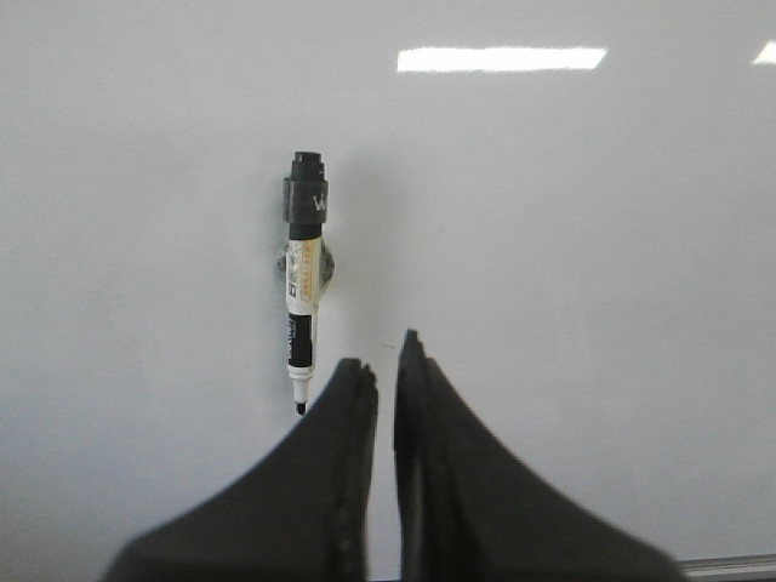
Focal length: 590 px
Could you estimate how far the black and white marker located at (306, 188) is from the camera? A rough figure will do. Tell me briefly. About 281 mm.
